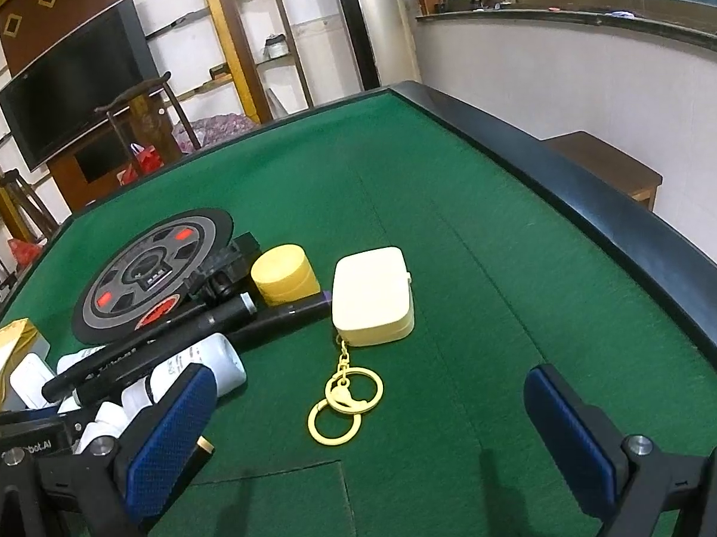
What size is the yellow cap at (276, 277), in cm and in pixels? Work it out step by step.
True span ≈ 3.6 cm
Opposite edges: (257, 286), (309, 264)
Span in pixels = √((309 - 257)² + (286 - 264)²) = 56 px
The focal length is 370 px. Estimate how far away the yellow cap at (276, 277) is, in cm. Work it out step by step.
Distance from the camera = focal length × true span / span in pixels = 370 × 3.6 / 56 = 23.8 cm
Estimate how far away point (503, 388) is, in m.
0.159
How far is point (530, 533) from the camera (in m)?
0.102
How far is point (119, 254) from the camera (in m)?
0.394
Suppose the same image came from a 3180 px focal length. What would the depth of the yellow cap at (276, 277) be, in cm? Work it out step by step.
Distance from the camera = focal length × true span / span in pixels = 3180 × 3.6 / 56 = 204.4 cm
